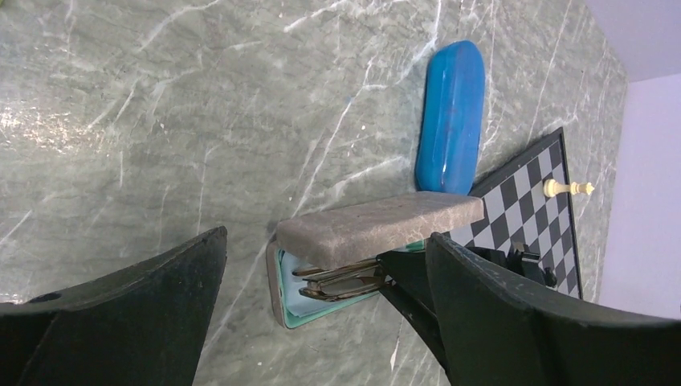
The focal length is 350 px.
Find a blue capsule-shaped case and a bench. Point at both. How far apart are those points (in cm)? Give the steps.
Blue capsule-shaped case: at (451, 117), depth ≈ 33.0 cm
Bench: at (161, 105), depth ≈ 21.2 cm
Gap across the image ≈ 21.8 cm
Depth gap = 33.0 − 21.2 = 11.8 cm
Total distance = √(gap across the image² + depth gap²) = √(21.8² + 11.8²) = 24.8 cm
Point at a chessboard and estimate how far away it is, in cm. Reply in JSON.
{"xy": [535, 208], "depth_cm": 46.9}
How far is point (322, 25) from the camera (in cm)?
27.9
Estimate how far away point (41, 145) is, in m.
0.179
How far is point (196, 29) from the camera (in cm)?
22.2
